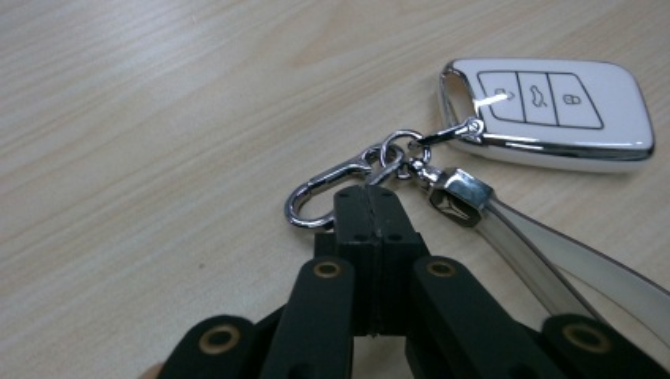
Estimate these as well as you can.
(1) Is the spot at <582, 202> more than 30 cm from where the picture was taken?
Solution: no
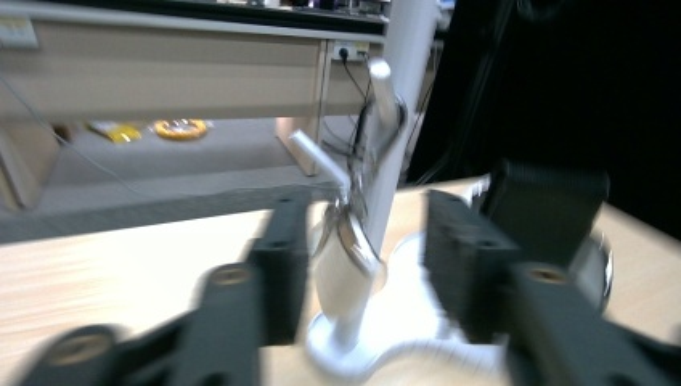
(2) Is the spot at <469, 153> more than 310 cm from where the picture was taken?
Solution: no
